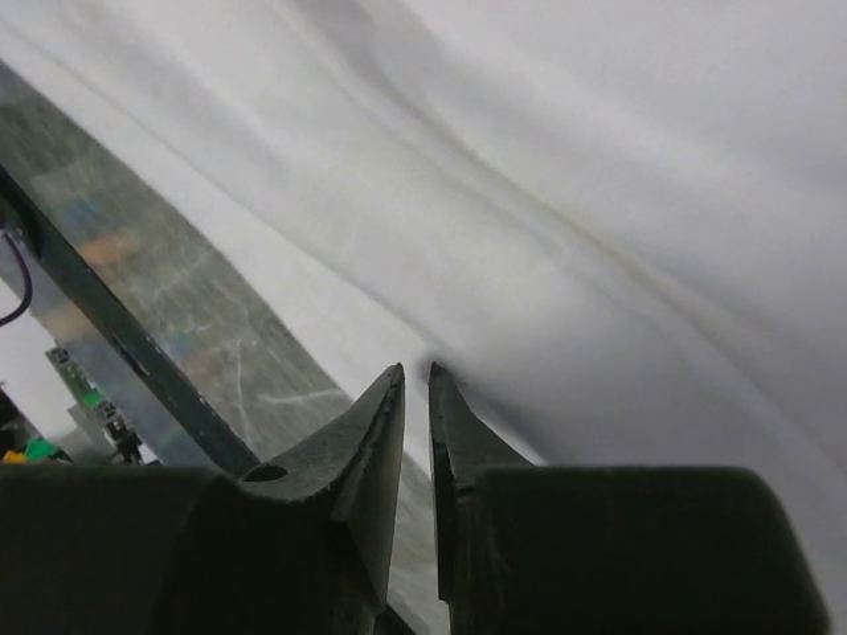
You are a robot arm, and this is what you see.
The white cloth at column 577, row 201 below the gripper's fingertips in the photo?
no

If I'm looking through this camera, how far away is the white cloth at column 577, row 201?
around 10.1 cm

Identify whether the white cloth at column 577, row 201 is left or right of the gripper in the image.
right

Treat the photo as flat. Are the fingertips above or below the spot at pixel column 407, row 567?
above

